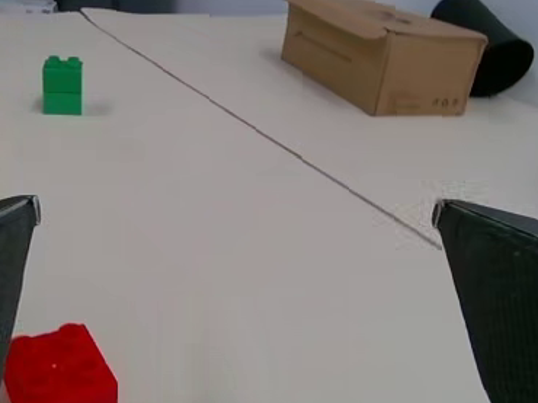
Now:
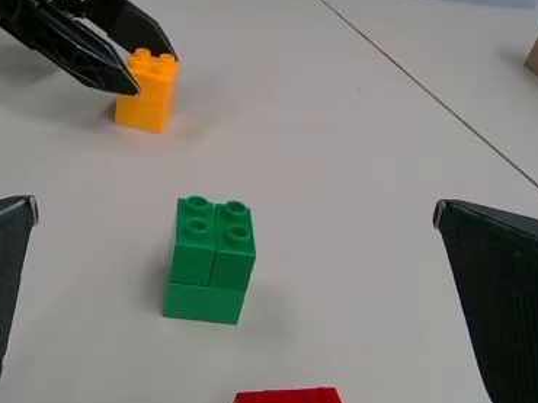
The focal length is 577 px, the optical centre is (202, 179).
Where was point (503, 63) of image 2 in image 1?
[264, 59]
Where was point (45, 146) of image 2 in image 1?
out of view
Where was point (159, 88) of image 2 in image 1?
out of view
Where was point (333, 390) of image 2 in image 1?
[82, 325]
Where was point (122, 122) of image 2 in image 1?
out of view
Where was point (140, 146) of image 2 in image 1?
out of view
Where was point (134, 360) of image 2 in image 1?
out of view
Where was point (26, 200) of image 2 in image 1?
on the gripper
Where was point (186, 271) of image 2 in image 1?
out of view
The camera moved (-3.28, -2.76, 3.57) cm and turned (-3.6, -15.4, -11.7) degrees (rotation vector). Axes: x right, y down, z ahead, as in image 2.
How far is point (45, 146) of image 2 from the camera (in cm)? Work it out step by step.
Same point in image 1: out of view, so can't triangulate
Depth ≈ 31.0 cm
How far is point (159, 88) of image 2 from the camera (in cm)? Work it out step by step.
Same point in image 1: out of view, so can't triangulate
Depth ≈ 32.2 cm
